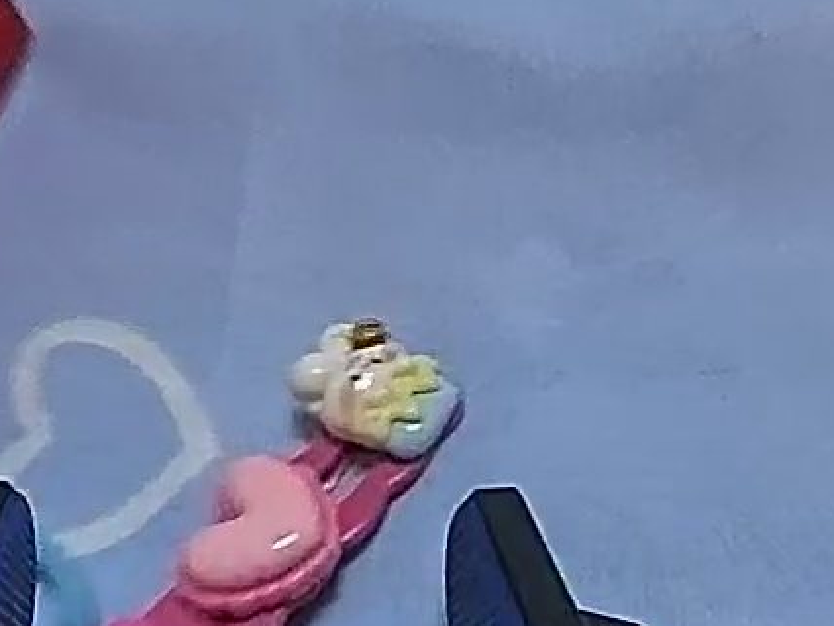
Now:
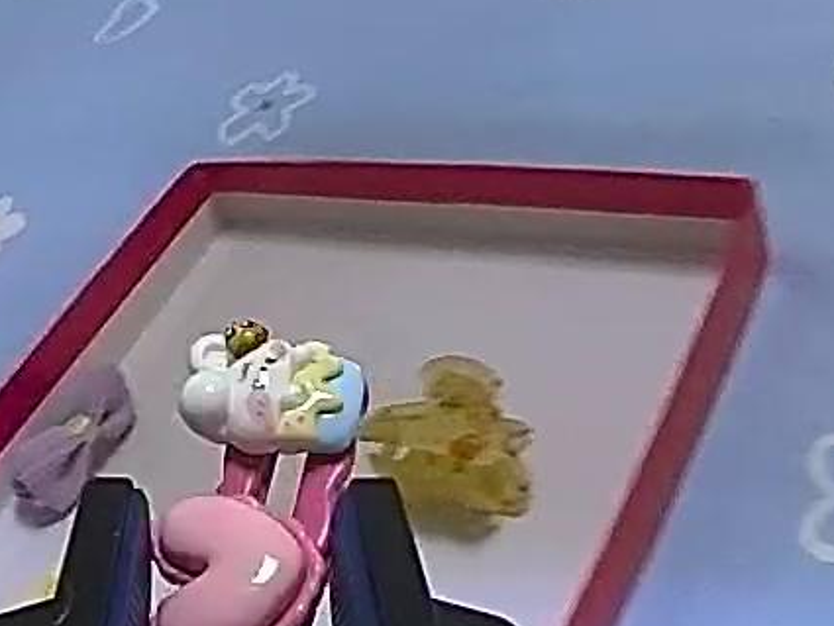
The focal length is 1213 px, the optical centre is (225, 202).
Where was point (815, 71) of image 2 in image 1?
out of view
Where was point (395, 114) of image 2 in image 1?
out of view
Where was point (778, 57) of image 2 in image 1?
out of view
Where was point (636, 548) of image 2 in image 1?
out of view
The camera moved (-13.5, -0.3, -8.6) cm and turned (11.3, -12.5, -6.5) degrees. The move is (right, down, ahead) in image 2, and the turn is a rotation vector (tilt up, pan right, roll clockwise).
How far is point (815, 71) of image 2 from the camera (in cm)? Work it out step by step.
In image 1: out of view, so can't triangulate
Estimated depth ≈ 34.9 cm
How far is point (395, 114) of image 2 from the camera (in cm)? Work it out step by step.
In image 1: out of view, so can't triangulate
Estimated depth ≈ 44.3 cm
